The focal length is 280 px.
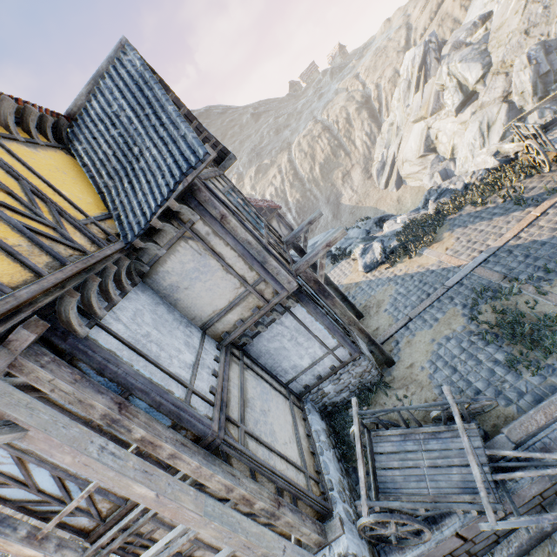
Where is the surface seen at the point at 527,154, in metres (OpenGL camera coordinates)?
(8.05, 4.00, -8.99)

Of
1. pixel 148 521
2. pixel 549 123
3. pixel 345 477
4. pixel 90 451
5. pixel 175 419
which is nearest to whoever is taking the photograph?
pixel 90 451

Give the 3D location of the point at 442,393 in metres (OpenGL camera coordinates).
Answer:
(3.76, -2.65, -6.39)

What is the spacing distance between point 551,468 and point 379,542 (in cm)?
311

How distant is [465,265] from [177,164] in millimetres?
8517

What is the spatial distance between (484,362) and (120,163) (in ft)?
29.2

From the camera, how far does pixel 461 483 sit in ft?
15.3

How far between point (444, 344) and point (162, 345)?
22.3ft

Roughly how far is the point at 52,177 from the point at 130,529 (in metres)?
5.97

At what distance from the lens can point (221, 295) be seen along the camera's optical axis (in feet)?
19.9

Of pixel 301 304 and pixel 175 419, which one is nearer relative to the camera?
pixel 175 419

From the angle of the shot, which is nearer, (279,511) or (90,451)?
(90,451)

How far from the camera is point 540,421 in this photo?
4777mm

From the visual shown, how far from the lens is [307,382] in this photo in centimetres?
791

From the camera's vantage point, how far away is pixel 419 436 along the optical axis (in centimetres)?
538

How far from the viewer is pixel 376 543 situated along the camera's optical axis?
204 inches

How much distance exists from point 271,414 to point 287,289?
2780 mm

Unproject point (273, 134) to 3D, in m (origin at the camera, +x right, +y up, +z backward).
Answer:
(-1.31, 39.37, -76.12)

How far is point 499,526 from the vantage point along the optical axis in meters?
4.01

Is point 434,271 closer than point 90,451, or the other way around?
point 90,451

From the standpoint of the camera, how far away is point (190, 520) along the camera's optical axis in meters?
3.45

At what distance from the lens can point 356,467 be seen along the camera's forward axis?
658 centimetres

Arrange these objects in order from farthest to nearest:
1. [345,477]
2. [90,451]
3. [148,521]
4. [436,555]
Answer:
[345,477], [436,555], [148,521], [90,451]
